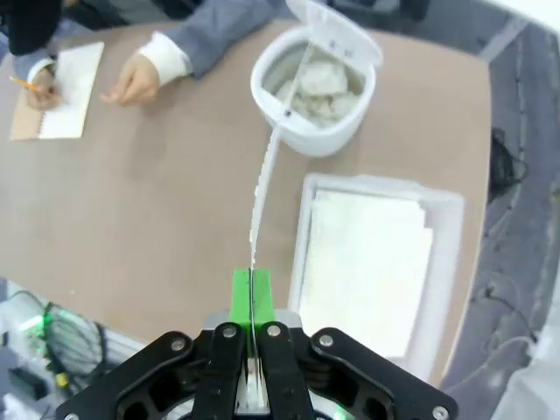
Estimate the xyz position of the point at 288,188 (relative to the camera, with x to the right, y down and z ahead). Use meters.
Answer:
(0.011, -0.042, 0.473)

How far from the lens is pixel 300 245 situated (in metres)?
0.45

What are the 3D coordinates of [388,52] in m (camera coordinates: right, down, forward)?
(0.175, -0.270, 0.453)

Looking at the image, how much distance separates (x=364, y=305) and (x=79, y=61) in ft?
2.40

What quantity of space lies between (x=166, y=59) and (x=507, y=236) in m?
1.53

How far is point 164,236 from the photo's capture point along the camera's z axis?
1.639 feet

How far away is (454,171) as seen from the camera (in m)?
0.44

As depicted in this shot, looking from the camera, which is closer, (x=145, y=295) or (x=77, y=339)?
(x=145, y=295)

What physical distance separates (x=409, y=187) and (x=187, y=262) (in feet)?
1.15

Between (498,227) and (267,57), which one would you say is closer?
(267,57)

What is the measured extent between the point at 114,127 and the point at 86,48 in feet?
0.76

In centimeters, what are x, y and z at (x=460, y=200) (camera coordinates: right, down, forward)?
(23.1, -2.1, 36.5)

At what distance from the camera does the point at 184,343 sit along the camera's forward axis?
0.10 meters

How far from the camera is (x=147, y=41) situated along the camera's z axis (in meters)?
0.51

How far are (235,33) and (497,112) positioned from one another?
1.39 m

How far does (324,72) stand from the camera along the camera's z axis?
1.243 feet

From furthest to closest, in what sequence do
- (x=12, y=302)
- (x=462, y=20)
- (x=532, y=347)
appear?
1. (x=462, y=20)
2. (x=532, y=347)
3. (x=12, y=302)

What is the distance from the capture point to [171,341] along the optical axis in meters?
0.10

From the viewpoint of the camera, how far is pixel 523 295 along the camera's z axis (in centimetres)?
122.2

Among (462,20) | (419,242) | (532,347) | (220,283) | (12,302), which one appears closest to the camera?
(419,242)

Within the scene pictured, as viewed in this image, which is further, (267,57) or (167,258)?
(167,258)

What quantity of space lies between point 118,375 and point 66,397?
93.9 centimetres

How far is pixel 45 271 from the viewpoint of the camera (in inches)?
21.30
